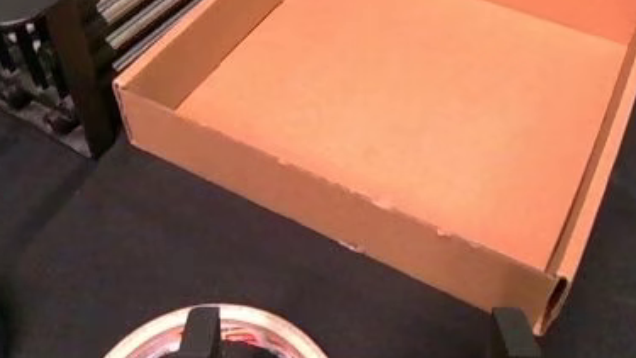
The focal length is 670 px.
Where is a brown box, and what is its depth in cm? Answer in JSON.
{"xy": [414, 83], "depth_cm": 34.4}
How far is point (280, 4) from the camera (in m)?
0.391
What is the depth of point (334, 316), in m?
0.253
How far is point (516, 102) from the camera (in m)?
0.335
